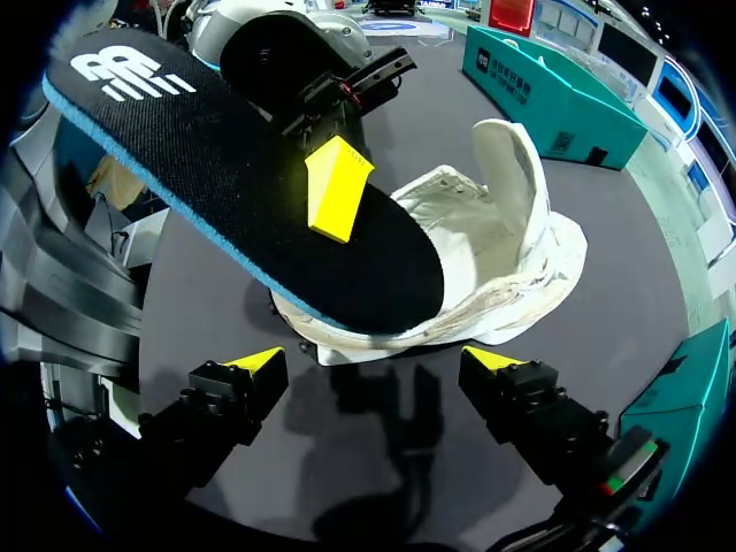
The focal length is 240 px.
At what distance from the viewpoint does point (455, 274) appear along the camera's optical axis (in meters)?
0.187

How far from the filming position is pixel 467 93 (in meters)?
0.386

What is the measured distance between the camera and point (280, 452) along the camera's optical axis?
6.36 inches

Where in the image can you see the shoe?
(495, 259)

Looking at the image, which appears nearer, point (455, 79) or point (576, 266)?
point (576, 266)

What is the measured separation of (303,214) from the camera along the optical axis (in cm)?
8.5

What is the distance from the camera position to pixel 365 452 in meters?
0.162

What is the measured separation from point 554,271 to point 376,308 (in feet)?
0.419

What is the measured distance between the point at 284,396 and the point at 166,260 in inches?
10.17

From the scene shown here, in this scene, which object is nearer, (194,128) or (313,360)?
(194,128)

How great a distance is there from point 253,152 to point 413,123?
1.102ft

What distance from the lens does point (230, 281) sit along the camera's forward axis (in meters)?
0.236

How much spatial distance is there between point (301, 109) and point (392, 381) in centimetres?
21.6

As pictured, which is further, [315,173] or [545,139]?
[545,139]

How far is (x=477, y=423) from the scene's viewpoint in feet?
0.545

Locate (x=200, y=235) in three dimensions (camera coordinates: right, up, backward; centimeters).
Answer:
(-23.3, 3.9, -26.8)

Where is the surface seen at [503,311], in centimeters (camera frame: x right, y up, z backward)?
(9.1, -3.3, -15.2)

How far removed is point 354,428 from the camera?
6.81 inches
